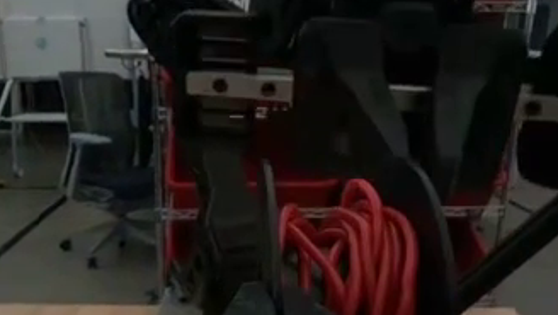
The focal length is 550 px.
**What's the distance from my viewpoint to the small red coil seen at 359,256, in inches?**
The distance from the camera to the small red coil seen at 359,256 is 5.9 in.

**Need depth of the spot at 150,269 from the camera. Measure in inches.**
The range from the camera to the spot at 150,269 is 108.6 in.

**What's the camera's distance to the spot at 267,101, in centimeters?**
The distance from the camera to the spot at 267,101 is 24.3 cm.

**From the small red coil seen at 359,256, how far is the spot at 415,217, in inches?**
Straight-line distance, the small red coil seen at 359,256 to the spot at 415,217: 0.8 in.

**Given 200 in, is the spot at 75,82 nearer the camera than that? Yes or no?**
Yes.

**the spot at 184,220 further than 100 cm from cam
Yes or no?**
Yes.

